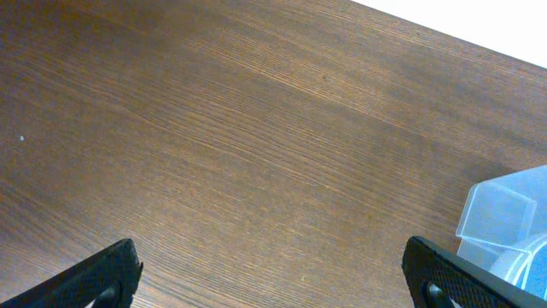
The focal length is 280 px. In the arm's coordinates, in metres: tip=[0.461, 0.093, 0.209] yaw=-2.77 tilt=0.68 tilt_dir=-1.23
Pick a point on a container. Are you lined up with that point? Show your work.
Container: at (502, 228)
Where the gripper would land if lowered straight down: (268, 229)
Offset right in the image: about 0.260 m
Offset up in the image: about 0.004 m
Image right, in the arm's axes = (cos(yaw), sin(yaw)) = (cos(-2.77), sin(-2.77)) = (-0.932, -0.363)
Image up, in the arm's axes = (-sin(yaw), cos(yaw)) = (0.363, -0.932)
Move = offset right * image right + offset up * image up = 0.260 * (-0.932, -0.363) + 0.004 * (0.363, -0.932) = (-0.241, -0.098) m
New position = tip + move = (0.461, 0.093) + (-0.241, -0.098) = (0.220, -0.005) m
Length of the move = sqrt((-0.241)^2 + (-0.098)^2) = 0.260 m
Lined up (within 0.02 m)? 0.260 >= 0.02, so no
